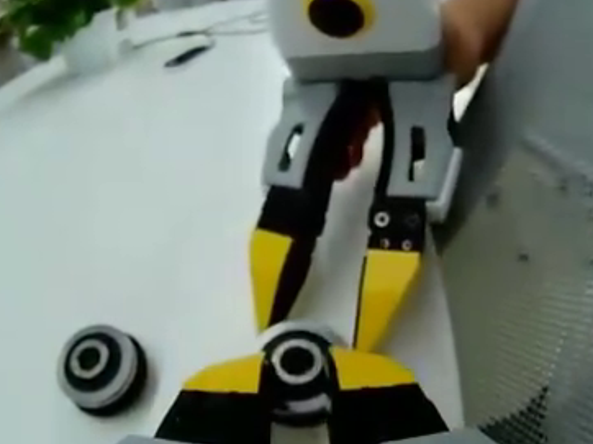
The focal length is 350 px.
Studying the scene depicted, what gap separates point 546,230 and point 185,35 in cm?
86.0

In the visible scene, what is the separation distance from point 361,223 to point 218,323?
102 mm

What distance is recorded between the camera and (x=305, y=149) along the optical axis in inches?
6.14

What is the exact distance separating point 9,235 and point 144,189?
5.22 inches

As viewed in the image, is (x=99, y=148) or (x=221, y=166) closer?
(x=221, y=166)

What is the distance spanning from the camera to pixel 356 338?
0.13 m

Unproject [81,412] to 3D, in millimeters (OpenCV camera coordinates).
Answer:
(-98, 90, 121)

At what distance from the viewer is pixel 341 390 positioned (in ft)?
0.28

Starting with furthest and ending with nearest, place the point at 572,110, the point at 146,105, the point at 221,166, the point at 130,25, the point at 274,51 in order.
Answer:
the point at 130,25
the point at 274,51
the point at 146,105
the point at 221,166
the point at 572,110

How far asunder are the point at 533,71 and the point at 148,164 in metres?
0.29

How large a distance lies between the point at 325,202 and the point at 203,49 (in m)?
0.55

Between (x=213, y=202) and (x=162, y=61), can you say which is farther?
(x=162, y=61)

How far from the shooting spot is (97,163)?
0.954 ft

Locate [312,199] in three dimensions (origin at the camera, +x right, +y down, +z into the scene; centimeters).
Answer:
(0.7, -1.0, 15.8)

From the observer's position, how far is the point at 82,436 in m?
0.11

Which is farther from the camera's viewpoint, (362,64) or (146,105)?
(146,105)

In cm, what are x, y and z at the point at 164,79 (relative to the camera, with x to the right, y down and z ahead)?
(-19.9, -21.2, 46.7)

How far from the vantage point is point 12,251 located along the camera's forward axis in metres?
0.20

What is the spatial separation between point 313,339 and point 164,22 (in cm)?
134.3

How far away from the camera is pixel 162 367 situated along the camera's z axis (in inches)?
5.59

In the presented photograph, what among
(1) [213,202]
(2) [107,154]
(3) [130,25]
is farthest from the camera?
(3) [130,25]

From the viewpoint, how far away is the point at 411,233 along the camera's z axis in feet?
0.43

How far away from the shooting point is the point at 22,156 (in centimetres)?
33.2
